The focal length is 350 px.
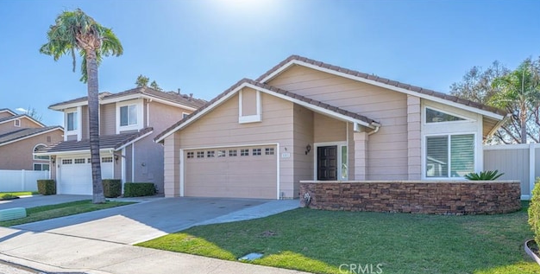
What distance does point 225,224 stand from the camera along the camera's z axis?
29.7 feet

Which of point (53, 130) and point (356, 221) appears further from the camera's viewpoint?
point (53, 130)

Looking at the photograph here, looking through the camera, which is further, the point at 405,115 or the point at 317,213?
the point at 405,115

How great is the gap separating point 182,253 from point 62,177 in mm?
18250

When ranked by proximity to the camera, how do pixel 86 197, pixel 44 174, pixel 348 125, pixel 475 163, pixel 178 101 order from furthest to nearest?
pixel 44 174, pixel 178 101, pixel 86 197, pixel 348 125, pixel 475 163

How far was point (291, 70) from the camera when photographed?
15.2 m

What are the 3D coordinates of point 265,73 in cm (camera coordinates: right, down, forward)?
(-21, -281, 1544)

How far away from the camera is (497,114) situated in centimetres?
1042

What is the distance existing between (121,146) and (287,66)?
32.1 feet

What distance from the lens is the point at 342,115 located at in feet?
40.1

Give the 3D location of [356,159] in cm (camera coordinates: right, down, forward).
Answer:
(314, 81, 1273)

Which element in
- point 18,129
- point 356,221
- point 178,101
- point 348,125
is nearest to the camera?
point 356,221

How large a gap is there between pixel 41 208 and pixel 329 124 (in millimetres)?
12322

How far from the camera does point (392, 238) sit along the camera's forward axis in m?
6.63

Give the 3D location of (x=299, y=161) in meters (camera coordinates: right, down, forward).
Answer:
(1.17, 0.95, 13.81)

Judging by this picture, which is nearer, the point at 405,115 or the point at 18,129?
the point at 405,115

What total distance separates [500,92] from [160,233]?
20.7 m

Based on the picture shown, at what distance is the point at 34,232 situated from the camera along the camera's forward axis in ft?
32.2

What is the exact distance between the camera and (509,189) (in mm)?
9306

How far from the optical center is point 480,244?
19.9ft

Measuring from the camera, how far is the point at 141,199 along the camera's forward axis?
54.2 ft

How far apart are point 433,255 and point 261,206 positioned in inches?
277

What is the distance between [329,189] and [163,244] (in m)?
5.42
